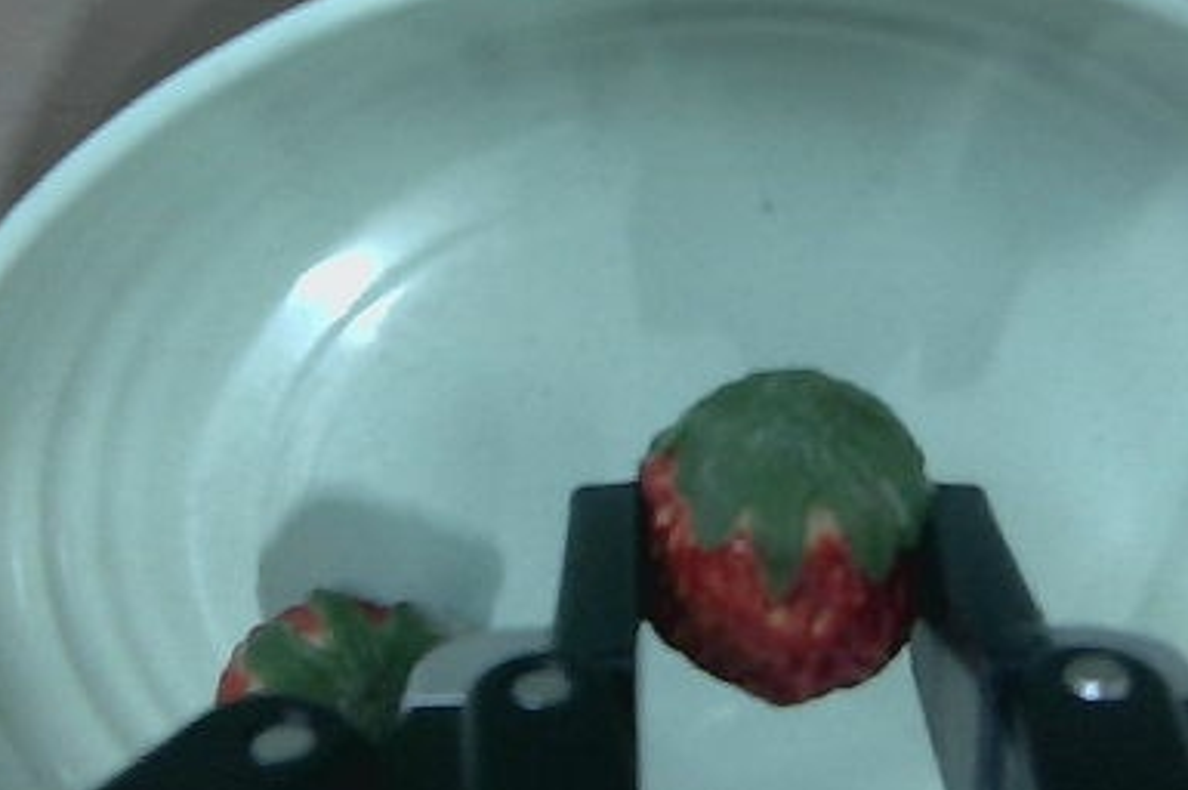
Look at the strawberry at (788, 482): is the plate at (384, 282) to its left or its right in the photo?
A) right
B) left
B) left
Is the width of the strawberry at (788, 482) too great for fingers that open to 5 cm?
A) No
B) Yes
A) No
In this photo, which way must the plate at (384, 282) travel vertically to reach the strawberry at (788, 482): up or down?
A) down
B) up
A) down
